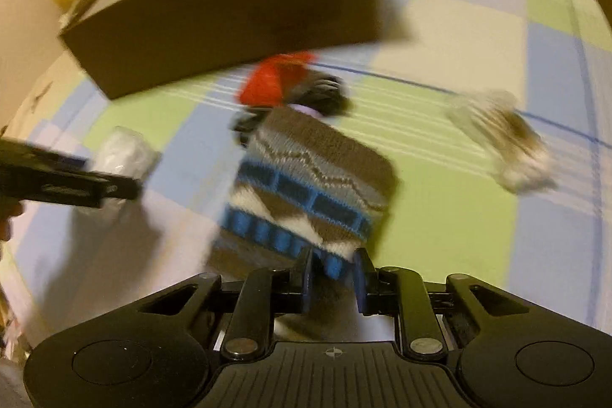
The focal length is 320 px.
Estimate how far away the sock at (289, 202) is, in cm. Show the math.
Physical span ≈ 8.0 cm
Edges: (234, 181), (370, 234)
Span in the image = √((370 − 234)² + (234 − 181)²) = 146 px
Depth = focal length × physical span ÷ span in the image = 320 × 8.0 ÷ 146 = 17.5 cm
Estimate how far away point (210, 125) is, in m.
0.27
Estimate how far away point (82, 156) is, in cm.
27.2
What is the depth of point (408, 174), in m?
0.22
